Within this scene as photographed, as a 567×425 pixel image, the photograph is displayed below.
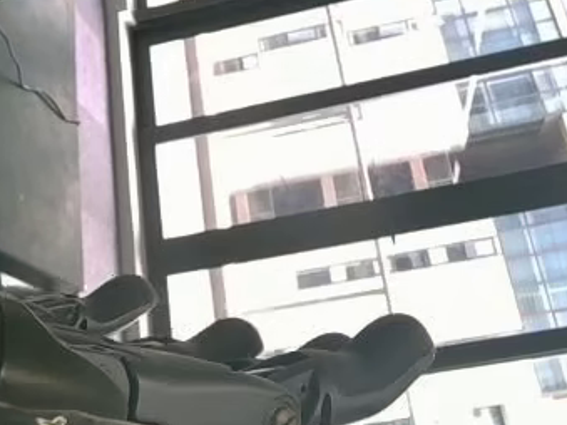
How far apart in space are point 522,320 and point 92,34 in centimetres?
202.4

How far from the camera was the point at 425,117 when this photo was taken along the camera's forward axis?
2.915 metres

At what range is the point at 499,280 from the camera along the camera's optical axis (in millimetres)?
2663

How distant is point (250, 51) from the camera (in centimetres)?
320.9

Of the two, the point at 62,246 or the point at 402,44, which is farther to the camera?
the point at 402,44

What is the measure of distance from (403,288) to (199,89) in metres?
1.265

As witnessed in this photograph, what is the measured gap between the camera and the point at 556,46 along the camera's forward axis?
2843 millimetres

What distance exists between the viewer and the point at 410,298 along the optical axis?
2.730 metres

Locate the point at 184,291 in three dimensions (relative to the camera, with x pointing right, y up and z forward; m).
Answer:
(-0.406, -0.320, 2.961)

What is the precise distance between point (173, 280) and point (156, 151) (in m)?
0.573

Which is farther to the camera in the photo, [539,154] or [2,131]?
[539,154]

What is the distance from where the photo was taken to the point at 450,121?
288.1cm

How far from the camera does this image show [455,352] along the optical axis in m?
2.632

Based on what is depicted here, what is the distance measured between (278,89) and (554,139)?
1.128 meters

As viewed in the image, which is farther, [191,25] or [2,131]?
[191,25]

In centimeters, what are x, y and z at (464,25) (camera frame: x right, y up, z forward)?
(74.4, 77.5, 298.1)

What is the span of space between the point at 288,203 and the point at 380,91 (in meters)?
0.603

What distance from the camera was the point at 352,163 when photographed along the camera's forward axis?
2.943m

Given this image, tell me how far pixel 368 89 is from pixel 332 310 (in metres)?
0.923

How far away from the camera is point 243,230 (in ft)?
9.760

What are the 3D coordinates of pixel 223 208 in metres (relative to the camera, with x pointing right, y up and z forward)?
(-0.256, 0.022, 3.031)
